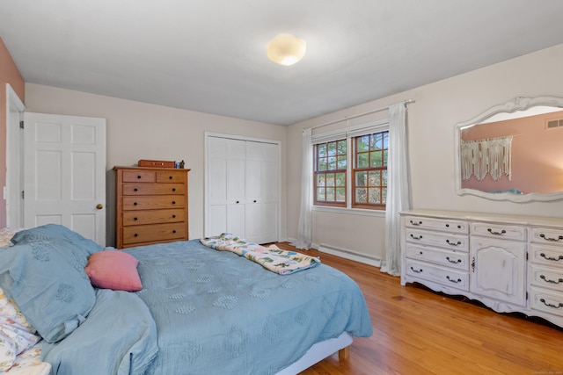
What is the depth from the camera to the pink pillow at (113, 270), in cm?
145.9
